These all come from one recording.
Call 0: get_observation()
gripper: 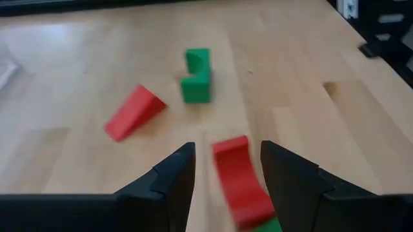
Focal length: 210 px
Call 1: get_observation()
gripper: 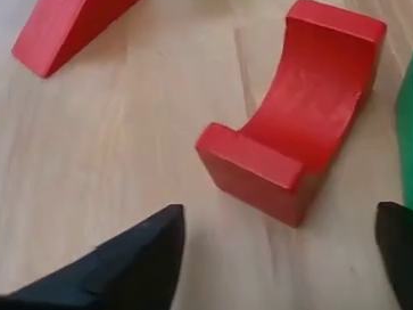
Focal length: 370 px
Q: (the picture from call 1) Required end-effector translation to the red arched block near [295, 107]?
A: The move is 5 millimeters right, 31 millimeters up and 20 millimeters forward.
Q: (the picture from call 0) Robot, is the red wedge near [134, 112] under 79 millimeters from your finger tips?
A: No
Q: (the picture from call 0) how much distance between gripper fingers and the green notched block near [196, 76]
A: roughly 126 millimeters
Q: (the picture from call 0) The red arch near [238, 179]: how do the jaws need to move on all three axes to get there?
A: Move 13 millimeters right, 45 millimeters down and 40 millimeters forward.
